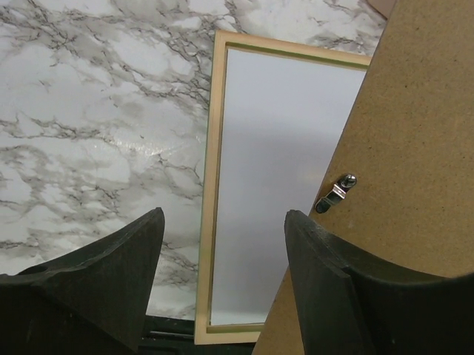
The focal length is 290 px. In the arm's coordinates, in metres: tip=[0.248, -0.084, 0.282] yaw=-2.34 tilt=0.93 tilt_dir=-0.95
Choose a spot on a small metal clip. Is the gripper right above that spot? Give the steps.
Small metal clip: at (348, 181)
Going straight down, the gripper lands at: (189, 201)
Gap right in the image: about 0.048 m
Gap up in the image: about 0.017 m
Image right, in the arm's axes = (cos(yaw), sin(yaw)) = (cos(-2.34), sin(-2.34)) = (-0.696, -0.718)
Image up, in the arm's axes = (-sin(yaw), cos(yaw)) = (0.718, -0.696)
Move = gap right * image right + gap up * image up = 0.048 * (-0.696, -0.718) + 0.017 * (0.718, -0.696) = (-0.021, -0.046) m
New position = tip + move = (0.248, -0.084) + (-0.021, -0.046) = (0.227, -0.130) m
Distance to move = sqrt((-0.021)^2 + (-0.046)^2) = 0.051 m
Lined up (within 0.02 m)? 0.051 >= 0.02, so no
